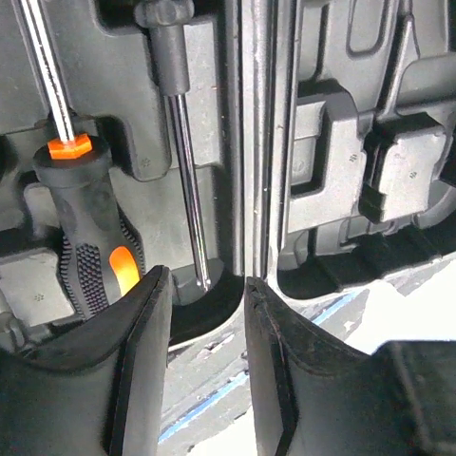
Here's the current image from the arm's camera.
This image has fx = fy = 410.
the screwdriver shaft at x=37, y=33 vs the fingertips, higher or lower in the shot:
Higher
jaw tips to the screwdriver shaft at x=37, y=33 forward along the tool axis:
0.03 m
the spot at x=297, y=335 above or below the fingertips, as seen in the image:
Below
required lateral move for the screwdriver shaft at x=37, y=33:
Left
